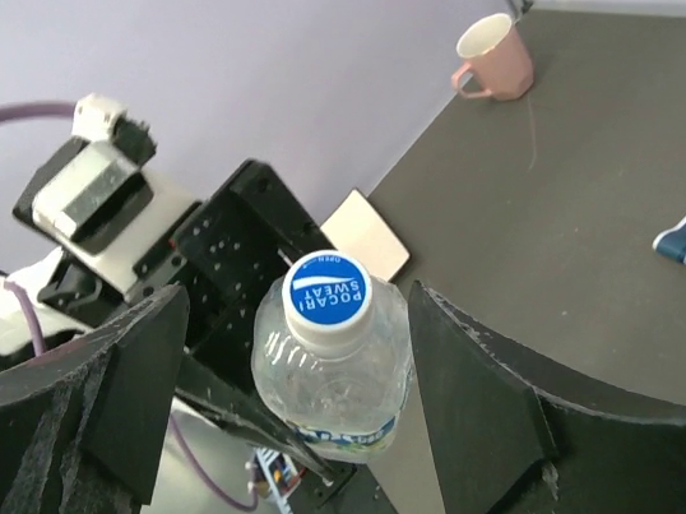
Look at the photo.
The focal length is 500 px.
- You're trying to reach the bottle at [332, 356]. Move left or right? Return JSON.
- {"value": "right"}
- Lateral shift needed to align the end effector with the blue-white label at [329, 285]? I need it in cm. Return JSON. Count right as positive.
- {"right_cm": 1.0}
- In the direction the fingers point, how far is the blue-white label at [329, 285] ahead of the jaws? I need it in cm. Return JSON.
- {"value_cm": 1.0}
